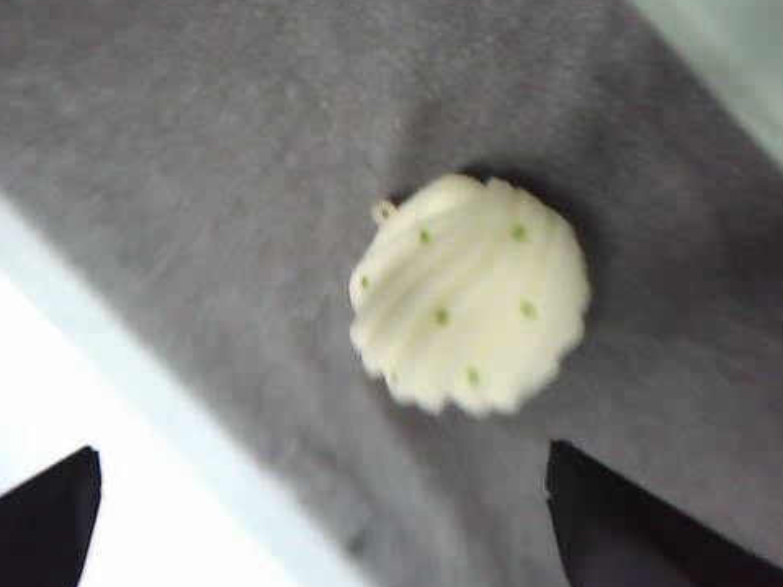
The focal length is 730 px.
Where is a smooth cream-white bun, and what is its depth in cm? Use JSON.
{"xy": [468, 285], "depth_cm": 16.7}
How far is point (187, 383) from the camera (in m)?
0.22
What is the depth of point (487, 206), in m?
0.17
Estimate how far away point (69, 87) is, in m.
0.20
